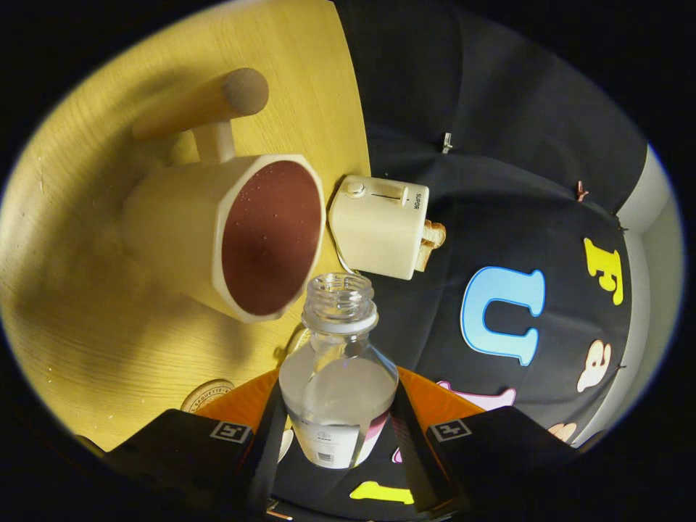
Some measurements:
The round coaster @ x=207, y=394 or the cream toaster @ x=380, y=226: which one is nearer the camera? Answer: The round coaster, it seems.
The spot at pixel x=333, y=165 or the spot at pixel x=288, y=181: which one is nearer the camera? Answer: The spot at pixel x=288, y=181, it seems.
The spot at pixel x=377, y=268 or the spot at pixel x=204, y=365: which one is nearer the camera? Answer: The spot at pixel x=204, y=365, it seems.
The spot at pixel x=260, y=121 or the spot at pixel x=210, y=208: which one is nearer the camera? Answer: The spot at pixel x=210, y=208, it seems.
